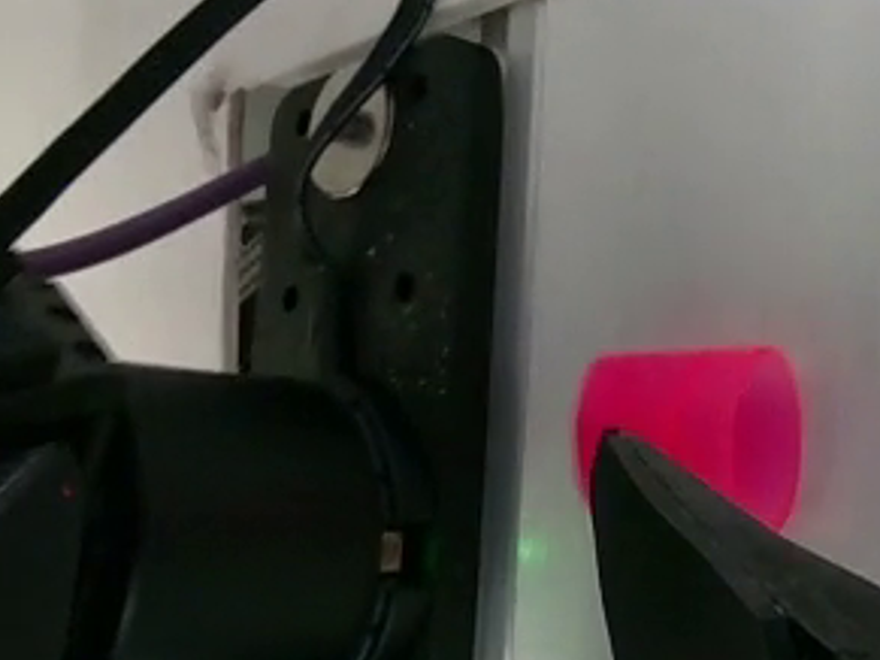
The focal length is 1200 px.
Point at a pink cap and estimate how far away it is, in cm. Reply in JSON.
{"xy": [718, 410], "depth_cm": 16.5}
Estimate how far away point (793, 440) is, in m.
0.17
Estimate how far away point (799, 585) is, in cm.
9.4
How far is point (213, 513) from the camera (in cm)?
19.1
